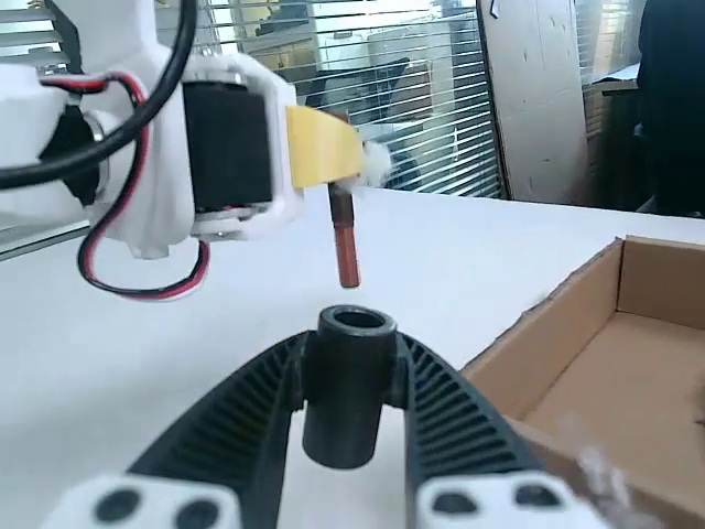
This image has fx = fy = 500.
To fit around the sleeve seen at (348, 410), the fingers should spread 2 centimetres.
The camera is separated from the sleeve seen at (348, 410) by 11 centimetres.
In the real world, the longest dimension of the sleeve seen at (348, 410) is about 4 centimetres.
